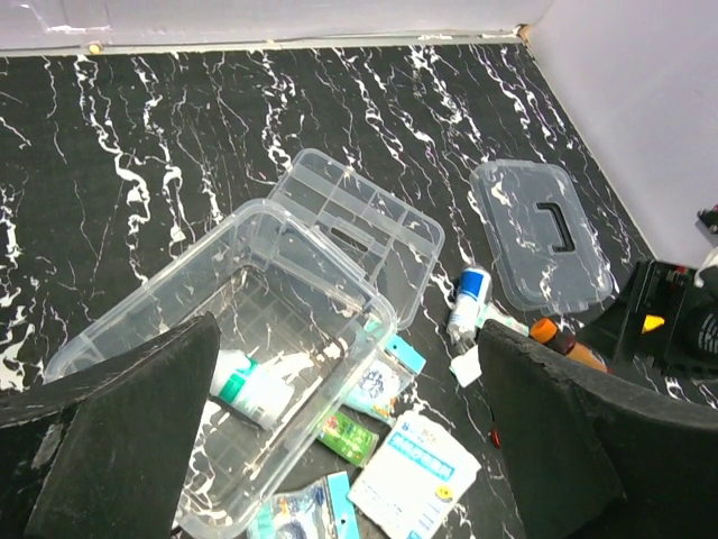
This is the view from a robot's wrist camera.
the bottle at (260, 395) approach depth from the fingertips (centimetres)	8.3
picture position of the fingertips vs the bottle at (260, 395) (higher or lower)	higher
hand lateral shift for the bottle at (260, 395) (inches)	left 3.1
